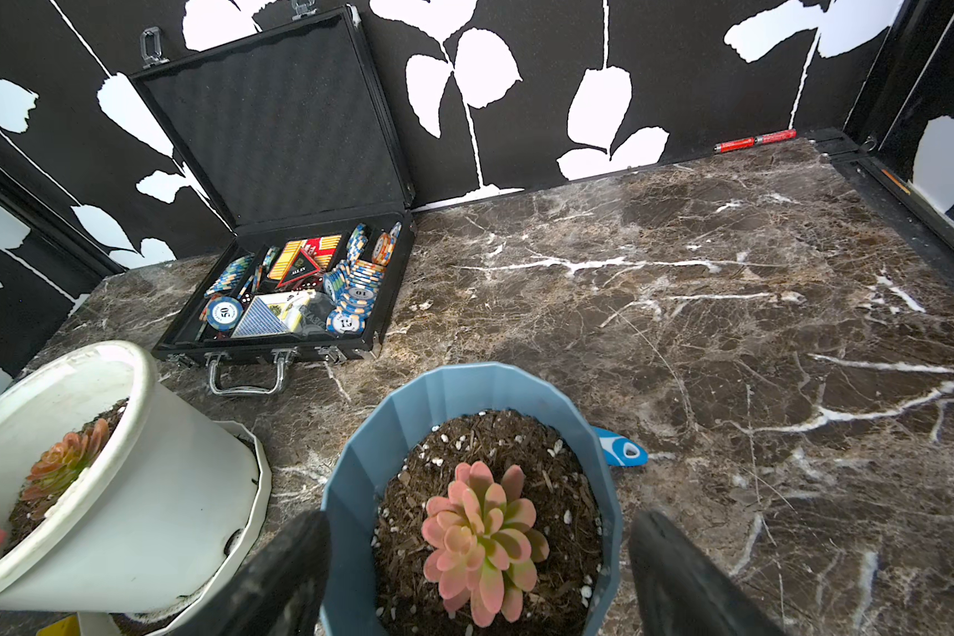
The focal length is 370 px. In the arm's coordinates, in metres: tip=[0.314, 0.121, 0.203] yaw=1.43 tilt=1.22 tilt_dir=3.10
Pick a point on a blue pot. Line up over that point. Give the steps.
Blue pot: pixel (351, 488)
Going straight down, the gripper lands at: (533, 588)
Gap right in the picture ≈ -0.087 m
Gap up in the picture ≈ 0.040 m
Picture right, in the arm's axes = (cos(yaw), sin(yaw)) = (cos(1.43), sin(1.43)) = (0.140, 0.990)
Picture up, in the arm's axes = (-sin(yaw), cos(yaw)) = (-0.990, 0.140)
Move = gap right · picture right + gap up · picture up = -0.087 · (0.140, 0.990) + 0.040 · (-0.990, 0.140) = (-0.052, -0.081) m
Target = tip + move = (0.314, 0.121) + (-0.052, -0.081) = (0.262, 0.040) m
Length of the move = √((-0.052)² + (-0.081)²) = 0.096 m
Lined up already (within 0.02 m)? 0.096 ≥ 0.02, so no
